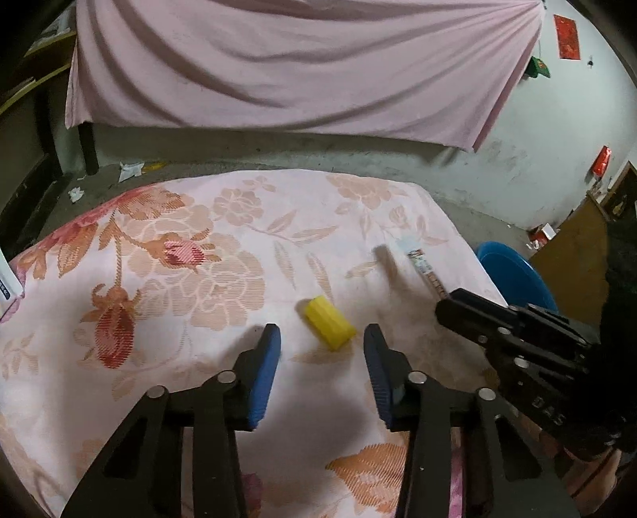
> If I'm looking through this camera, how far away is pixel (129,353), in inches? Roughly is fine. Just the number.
3
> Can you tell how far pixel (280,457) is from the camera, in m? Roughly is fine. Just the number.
0.08
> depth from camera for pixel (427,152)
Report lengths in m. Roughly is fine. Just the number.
1.06
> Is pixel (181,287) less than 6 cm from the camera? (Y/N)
N.
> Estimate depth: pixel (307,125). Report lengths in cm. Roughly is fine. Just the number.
79
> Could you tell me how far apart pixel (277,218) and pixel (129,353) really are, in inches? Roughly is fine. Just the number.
5
